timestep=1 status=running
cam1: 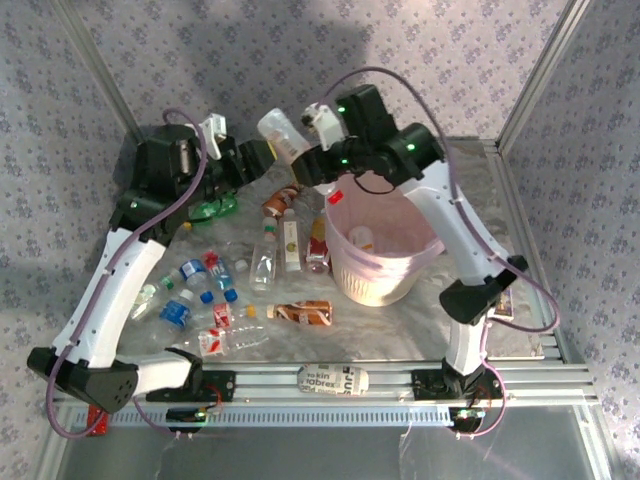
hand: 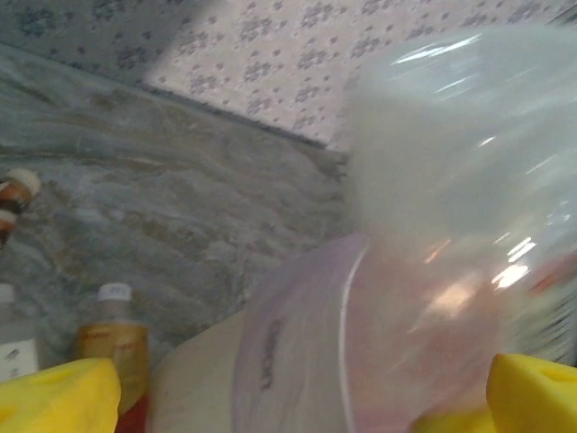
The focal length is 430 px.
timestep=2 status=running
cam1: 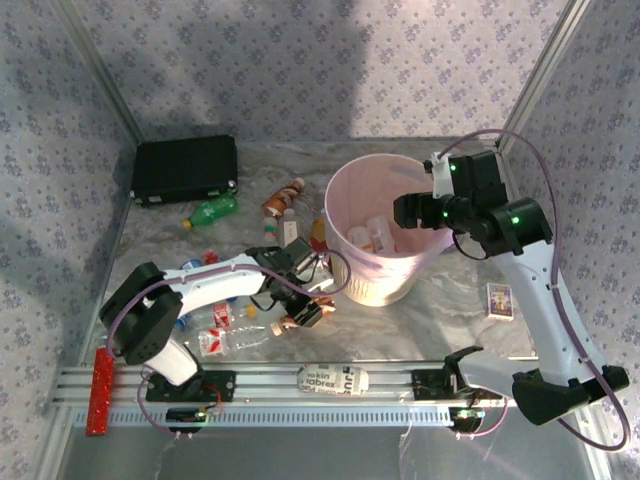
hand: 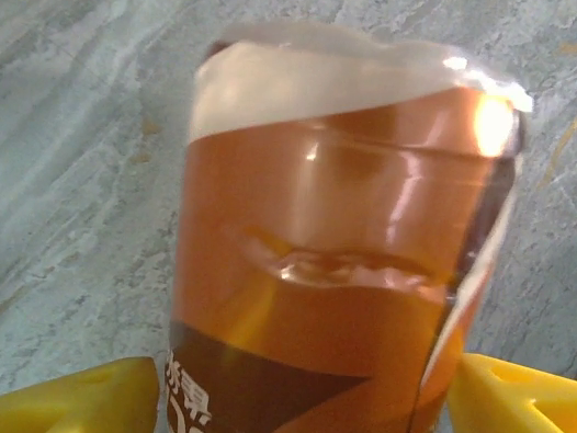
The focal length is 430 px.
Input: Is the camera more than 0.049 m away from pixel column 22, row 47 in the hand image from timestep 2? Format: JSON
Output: {"result": true}
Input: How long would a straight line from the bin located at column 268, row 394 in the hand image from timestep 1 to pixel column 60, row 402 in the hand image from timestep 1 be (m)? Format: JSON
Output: {"result_m": 0.220}
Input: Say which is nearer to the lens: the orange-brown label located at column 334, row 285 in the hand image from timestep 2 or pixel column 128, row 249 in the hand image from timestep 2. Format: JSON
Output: {"result": "orange-brown label located at column 334, row 285 in the hand image from timestep 2"}
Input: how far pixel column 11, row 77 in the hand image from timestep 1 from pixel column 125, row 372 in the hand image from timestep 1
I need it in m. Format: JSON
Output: {"result_m": 0.363}
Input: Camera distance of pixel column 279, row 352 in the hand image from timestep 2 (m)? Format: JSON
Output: {"result_m": 0.067}
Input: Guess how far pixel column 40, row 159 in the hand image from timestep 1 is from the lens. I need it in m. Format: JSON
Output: {"result_m": 0.478}
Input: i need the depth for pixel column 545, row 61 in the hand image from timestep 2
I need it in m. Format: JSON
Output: {"result_m": 0.127}
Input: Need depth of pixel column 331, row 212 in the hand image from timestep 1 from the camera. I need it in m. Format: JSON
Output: {"result_m": 0.836}
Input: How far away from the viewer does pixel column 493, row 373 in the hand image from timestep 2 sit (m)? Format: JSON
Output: {"result_m": 0.078}
